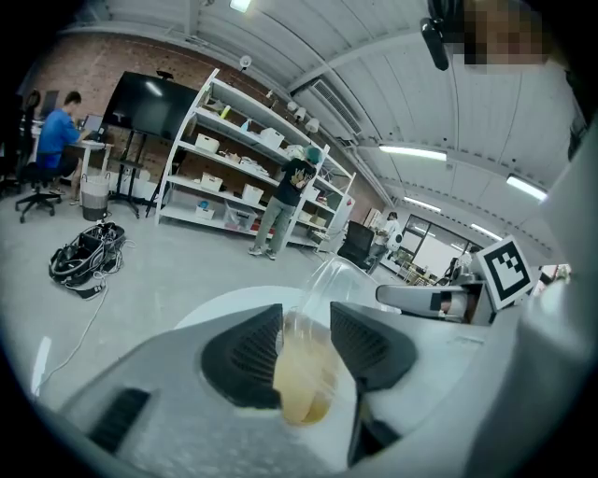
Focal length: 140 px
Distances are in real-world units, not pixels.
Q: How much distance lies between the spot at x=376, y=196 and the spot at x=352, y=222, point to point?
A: 3.782 meters or so.
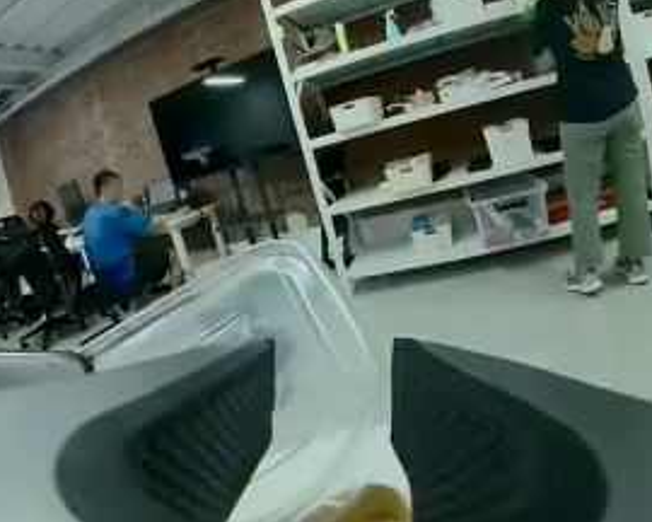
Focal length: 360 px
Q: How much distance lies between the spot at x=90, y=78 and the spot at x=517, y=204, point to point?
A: 4.114 meters or so.
